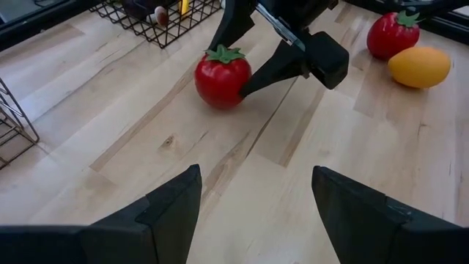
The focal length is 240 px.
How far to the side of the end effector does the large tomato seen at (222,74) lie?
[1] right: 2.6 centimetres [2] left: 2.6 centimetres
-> 2
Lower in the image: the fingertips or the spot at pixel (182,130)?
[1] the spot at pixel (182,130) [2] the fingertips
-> 2
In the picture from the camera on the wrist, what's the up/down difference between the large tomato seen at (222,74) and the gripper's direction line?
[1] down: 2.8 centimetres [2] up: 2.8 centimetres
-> 2
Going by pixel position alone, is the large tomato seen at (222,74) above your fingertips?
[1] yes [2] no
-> 1
